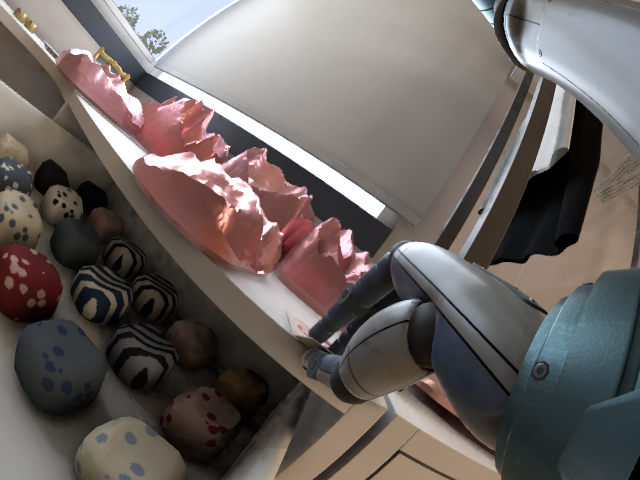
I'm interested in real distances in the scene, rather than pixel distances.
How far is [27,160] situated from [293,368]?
0.491m

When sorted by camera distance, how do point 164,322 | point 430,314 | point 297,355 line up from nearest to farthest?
point 430,314
point 297,355
point 164,322

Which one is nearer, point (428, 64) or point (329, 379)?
point (329, 379)

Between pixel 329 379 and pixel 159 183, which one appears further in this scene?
pixel 159 183

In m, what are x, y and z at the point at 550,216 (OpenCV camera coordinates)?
(0.395, -0.040, 0.338)

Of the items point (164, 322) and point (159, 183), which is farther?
point (164, 322)

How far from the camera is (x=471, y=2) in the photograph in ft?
2.933

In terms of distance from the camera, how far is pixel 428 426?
0.167 m

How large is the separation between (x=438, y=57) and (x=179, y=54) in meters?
1.145

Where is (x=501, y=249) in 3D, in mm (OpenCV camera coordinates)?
(359, 19, 445)

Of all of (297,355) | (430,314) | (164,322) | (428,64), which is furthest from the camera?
(428,64)

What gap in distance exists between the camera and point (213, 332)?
0.347 meters

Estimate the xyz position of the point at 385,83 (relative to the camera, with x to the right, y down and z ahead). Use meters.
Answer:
(0.217, -0.519, 0.766)

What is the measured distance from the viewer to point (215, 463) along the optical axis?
17.7cm

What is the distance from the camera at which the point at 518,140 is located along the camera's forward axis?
0.307 m

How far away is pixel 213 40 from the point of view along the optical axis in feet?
3.040

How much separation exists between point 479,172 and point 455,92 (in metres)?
0.410

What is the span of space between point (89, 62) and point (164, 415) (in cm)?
60.6

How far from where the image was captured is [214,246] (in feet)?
0.626

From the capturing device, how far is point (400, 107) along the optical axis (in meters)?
0.738

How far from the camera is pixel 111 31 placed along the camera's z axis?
67.2cm

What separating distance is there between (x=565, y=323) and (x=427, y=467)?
0.626ft

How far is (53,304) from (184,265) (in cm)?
14.5
